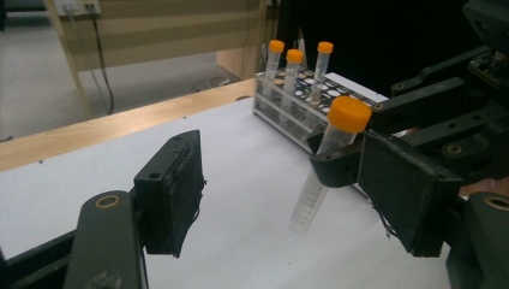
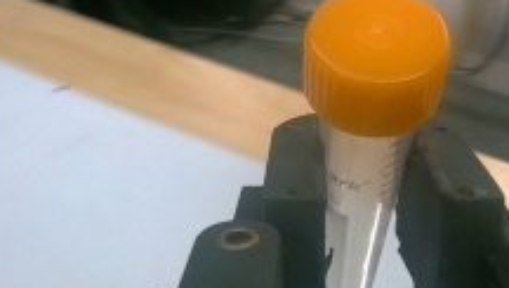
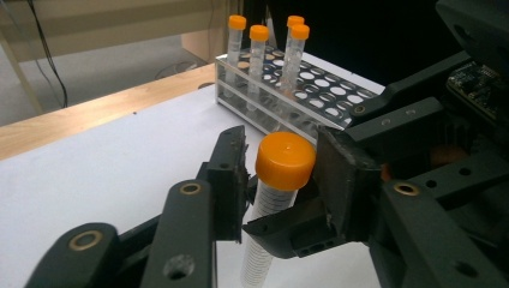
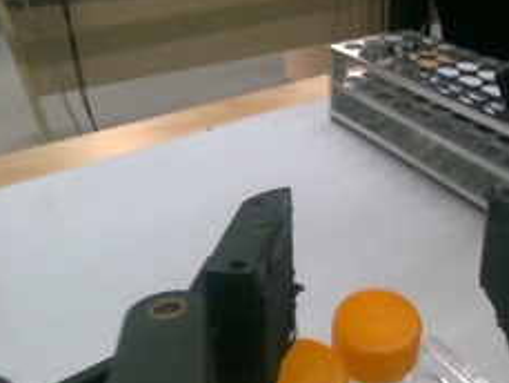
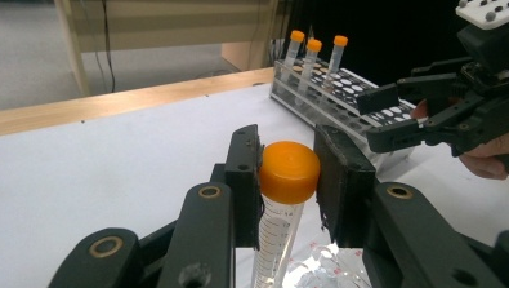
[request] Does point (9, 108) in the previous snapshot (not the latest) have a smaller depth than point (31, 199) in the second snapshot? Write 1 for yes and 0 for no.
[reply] 0
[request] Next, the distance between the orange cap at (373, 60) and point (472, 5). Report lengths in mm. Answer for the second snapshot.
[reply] 1564mm
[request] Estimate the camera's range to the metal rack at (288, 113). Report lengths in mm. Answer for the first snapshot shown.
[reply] 384mm
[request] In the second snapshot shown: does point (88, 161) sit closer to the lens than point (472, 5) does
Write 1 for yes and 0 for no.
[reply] 1
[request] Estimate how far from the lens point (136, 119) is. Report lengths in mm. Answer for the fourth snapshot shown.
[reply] 2181mm
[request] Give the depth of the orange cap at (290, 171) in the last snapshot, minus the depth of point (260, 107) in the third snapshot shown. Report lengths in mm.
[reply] -230mm
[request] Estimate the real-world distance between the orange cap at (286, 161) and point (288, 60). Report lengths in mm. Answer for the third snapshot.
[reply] 270mm
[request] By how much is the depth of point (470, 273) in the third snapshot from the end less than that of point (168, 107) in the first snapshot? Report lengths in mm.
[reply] 451mm
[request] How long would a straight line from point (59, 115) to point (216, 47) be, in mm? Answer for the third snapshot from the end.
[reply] 1533mm
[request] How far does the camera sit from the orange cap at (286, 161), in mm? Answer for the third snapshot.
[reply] 88mm
